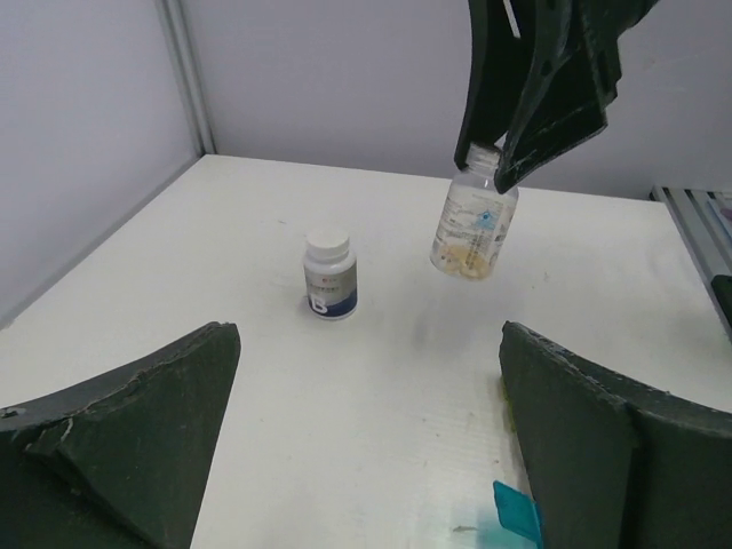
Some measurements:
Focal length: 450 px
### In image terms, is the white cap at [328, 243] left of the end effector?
yes

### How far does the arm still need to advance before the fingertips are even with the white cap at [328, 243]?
0.202 m

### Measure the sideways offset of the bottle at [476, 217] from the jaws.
right 0.076 m

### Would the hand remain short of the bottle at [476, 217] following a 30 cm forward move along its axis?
no

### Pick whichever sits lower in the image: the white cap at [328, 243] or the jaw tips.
the jaw tips

